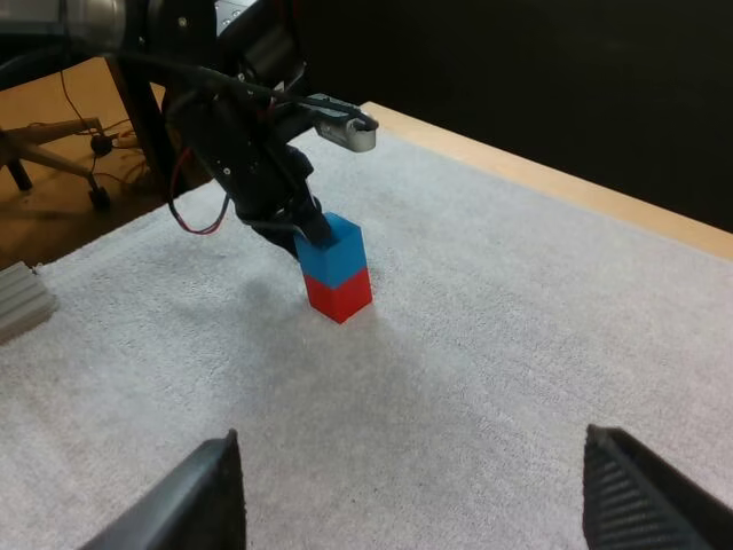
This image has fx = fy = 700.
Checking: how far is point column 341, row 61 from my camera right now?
1.094 metres.
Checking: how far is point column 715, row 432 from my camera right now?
0.461 metres.
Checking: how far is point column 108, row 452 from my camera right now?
0.511 metres.
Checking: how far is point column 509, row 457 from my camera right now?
0.465 metres.
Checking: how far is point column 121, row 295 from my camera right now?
0.653 metres.
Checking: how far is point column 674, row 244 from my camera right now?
0.610 metres.
